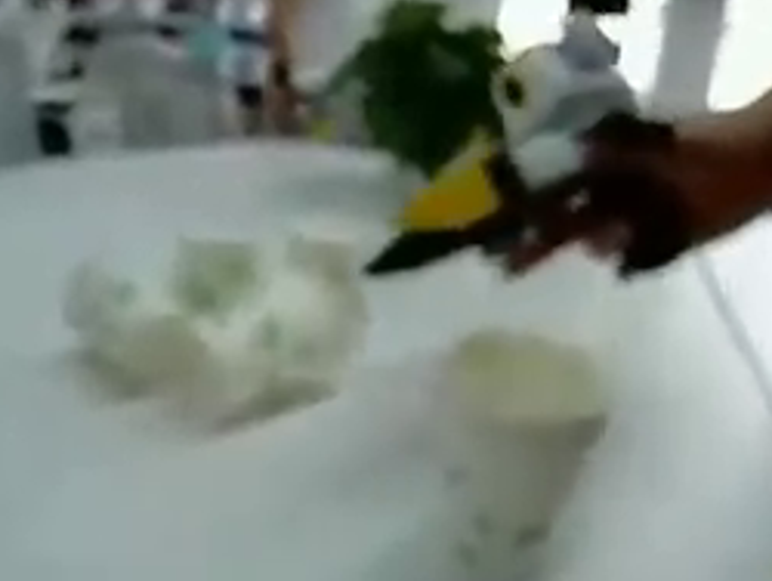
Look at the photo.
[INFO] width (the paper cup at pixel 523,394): 5 centimeters
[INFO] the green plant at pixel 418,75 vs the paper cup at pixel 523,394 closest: The paper cup
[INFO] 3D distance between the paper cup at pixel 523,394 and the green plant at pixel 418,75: 69 centimeters
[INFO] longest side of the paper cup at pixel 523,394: 10 centimeters
